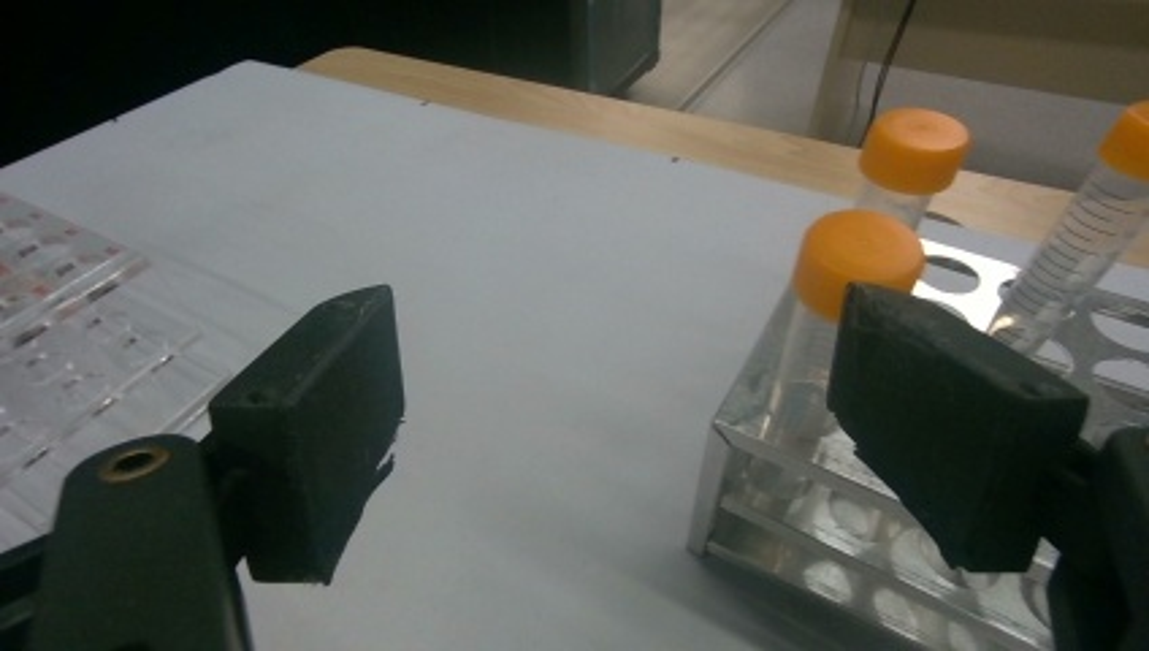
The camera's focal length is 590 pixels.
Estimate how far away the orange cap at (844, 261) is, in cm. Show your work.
Physical span ≈ 2.2 cm
Edges: (792, 284), (912, 233)
Span in the image = √((912 − 792)² + (284 − 233)²) = 130 px
Distance from the camera = focal length × physical span ÷ span in the image = 590 × 2.2 ÷ 130 = 10.0 cm
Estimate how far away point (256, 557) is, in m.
0.072
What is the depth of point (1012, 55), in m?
1.149
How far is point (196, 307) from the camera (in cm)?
28.9
